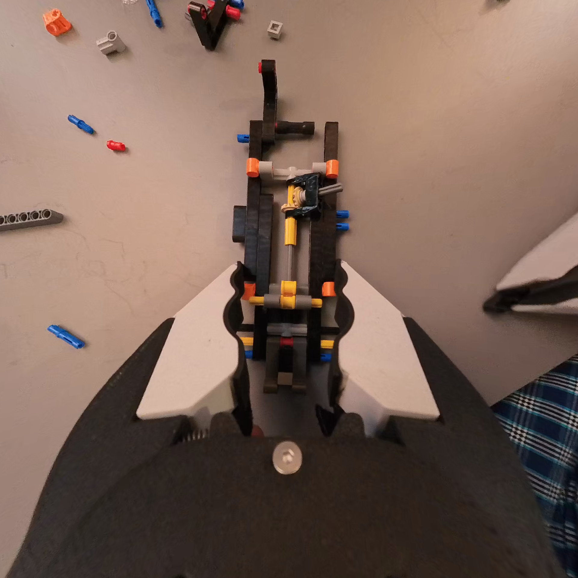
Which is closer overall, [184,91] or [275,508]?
[275,508]

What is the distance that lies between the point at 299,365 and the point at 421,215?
0.398ft

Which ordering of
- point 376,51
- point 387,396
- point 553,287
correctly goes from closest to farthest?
point 387,396, point 553,287, point 376,51

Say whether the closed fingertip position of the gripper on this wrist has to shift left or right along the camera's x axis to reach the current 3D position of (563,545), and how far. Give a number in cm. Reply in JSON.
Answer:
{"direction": "right", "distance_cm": 14.7}

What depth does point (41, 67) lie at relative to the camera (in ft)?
0.576

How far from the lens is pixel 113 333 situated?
0.160m

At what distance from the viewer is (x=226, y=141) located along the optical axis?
0.542ft

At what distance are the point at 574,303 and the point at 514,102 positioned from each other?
133mm

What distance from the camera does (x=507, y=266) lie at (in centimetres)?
14.9

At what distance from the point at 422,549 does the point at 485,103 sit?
226 millimetres

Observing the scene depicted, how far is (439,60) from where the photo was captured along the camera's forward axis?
0.160 metres

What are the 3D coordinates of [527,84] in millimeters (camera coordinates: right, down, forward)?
(153, -131, 156)

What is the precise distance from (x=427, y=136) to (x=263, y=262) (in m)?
0.135

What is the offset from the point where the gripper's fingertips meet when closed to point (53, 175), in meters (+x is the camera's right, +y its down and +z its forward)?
(-0.165, -0.064, 0.018)

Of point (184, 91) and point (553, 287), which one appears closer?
point (553, 287)

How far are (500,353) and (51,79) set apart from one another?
0.355 meters

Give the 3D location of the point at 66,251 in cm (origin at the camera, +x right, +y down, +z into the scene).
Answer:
(-15.2, -2.6, 16.6)

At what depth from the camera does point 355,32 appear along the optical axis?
165 millimetres

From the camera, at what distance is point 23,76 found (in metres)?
0.176

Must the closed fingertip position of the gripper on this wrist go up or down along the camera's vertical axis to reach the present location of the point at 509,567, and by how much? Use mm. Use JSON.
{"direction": "down", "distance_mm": 58}

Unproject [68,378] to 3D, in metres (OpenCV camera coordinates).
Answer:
(-0.145, 0.059, 0.160)

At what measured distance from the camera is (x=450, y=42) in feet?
0.527

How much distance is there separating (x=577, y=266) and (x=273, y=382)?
158 mm

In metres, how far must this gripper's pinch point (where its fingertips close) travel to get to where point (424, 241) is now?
0.087

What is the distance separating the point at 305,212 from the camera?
0.142 meters

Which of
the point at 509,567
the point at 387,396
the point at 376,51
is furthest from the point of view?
the point at 376,51
